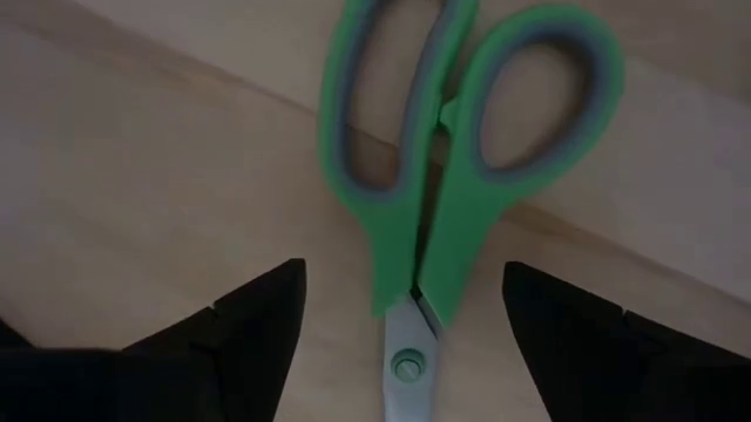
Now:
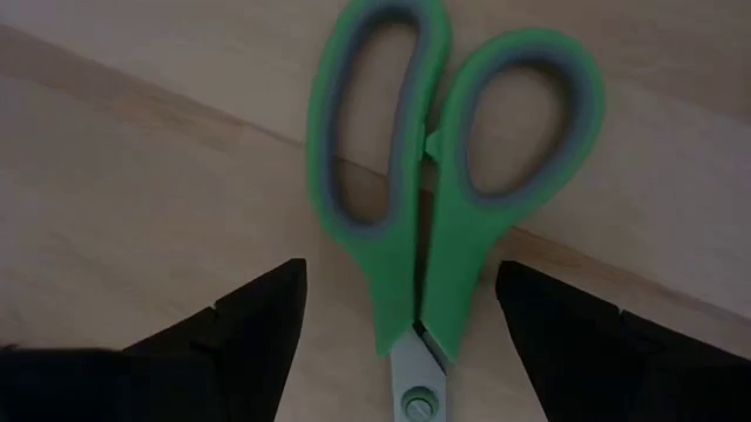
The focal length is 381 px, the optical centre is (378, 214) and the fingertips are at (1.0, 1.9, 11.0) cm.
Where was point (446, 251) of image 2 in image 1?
[450, 221]
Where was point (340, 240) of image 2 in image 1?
[347, 204]
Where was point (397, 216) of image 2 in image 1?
[404, 186]
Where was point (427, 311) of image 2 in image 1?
[425, 278]
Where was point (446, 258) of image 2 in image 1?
[450, 228]
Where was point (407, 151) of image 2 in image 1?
[422, 122]
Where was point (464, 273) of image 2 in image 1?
[465, 245]
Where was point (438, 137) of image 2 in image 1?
[454, 107]
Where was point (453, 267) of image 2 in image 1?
[455, 238]
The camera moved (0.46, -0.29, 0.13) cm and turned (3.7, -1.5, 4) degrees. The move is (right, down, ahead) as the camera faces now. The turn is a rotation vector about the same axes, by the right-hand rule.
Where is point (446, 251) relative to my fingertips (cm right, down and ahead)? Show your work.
In image 1: (450, 221)
Lens distortion: small
Corrected for the turn = (450, 221) rotated by (-3.7, 1.5, -4) degrees = (462, 240)
Shift in x = 462 − 446 = 16 px
Pixels from centre = 462 − 378 = 84 px
Depth = (focal length × move right − pixels from centre × move ahead) ÷ shift = (381 × 0.46 − 84 × 0.13) ÷ 16 = (175.26 − 10.92) ÷ 16 = 164.34 ÷ 16 = 10.3 cm
Right of the camera = (x − centre x) × depth ÷ focal length = (446 − 378) × 10.3 ÷ 381 = 1.8 cm
Down from the camera = (y − centre y) × depth ÷ focal length = (251 − 214) × 10.3 ÷ 381 = 1.0 cm
From the fingertips = (right, down, depth) − fingertips = (1.8, 1.0, 10.3) − (1.0, 1.9, 11.0) = (0.8, -0.9, -0.7) cm
Between the fingers? maybe
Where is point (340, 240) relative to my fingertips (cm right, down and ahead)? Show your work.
In image 1: (347, 204)
Lens distortion: small
Corrected for the turn = (347, 204) rotated by (-3.7, 1.5, -4) degrees = (357, 230)
Shift in x = 357 − 340 = 17 px
Pixels from centre = 357 − 378 = -21 px
Depth = (focal length × move right − pixels from centre × move ahead) ÷ shift = (381 × 0.46 − (-21) × 0.13) ÷ 17 = (175.26 − (-2.73)) ÷ 17 = 177.99 ÷ 17 = 10.5 cm
Right of the camera = (x − centre x) × depth ÷ focal length = (340 − 378) × 10.5 ÷ 381 = -1.0 cm
Down from the camera = (y − centre y) × depth ÷ focal length = (240 − 214) × 10.5 ÷ 381 = 0.7 cm
From the fingertips = (right, down, depth) − fingertips = (-1.0, 0.7, 10.5) − (1.0, 1.9, 11.0) = (-2.0, -1.2, -0.5) cm
Between the fingers? maybe
